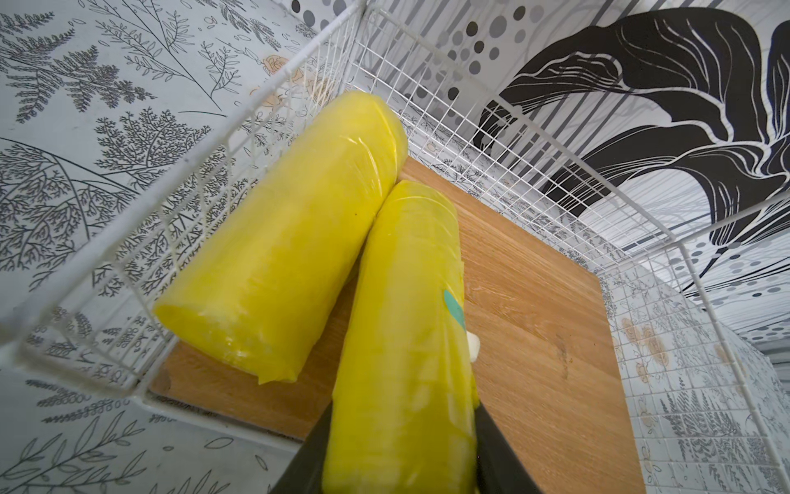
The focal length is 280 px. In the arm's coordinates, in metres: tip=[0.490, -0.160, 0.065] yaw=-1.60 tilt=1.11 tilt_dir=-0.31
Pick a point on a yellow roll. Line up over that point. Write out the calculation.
Yellow roll: pixel (248, 302)
Going straight down, the gripper lands at: (400, 406)
Gap right in the image ≈ -0.054 m
Gap up in the image ≈ 0.023 m
Image right, in the arm's axes = (cos(yaw), sin(yaw)) = (cos(-1.60), sin(-1.60)) = (-0.029, -1.000)
Image up, in the arm's axes = (-sin(yaw), cos(yaw)) = (1.000, -0.029)
Move = gap right × image right + gap up × image up = -0.054 × (-0.029, -1.000) + 0.023 × (1.000, -0.029) = (0.025, 0.053) m
New position = tip + move = (0.490, -0.160) + (0.025, 0.053) = (0.515, -0.107) m
Length of the move = √(0.025² + 0.053²) = 0.059 m
Lined up before moving (within 0.02 m)? 0.059 ≥ 0.02, so no
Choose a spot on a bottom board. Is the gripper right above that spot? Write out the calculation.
Bottom board: pixel (547, 374)
Going straight down, the gripper lands at: (400, 406)
Gap right in the image ≈ 0.133 m
Gap up in the image ≈ 0.025 m
Image right, in the arm's axes = (cos(yaw), sin(yaw)) = (cos(-1.60), sin(-1.60)) = (-0.029, -1.000)
Image up, in the arm's axes = (-sin(yaw), cos(yaw)) = (1.000, -0.029)
Move = gap right × image right + gap up × image up = 0.133 × (-0.029, -1.000) + 0.025 × (1.000, -0.029) = (0.021, -0.134) m
New position = tip + move = (0.490, -0.160) + (0.021, -0.134) = (0.511, -0.294) m
Length of the move = √(0.021² + (-0.134)²) = 0.136 m
Lined up (within 0.02 m)? 0.136 ≥ 0.02, so no
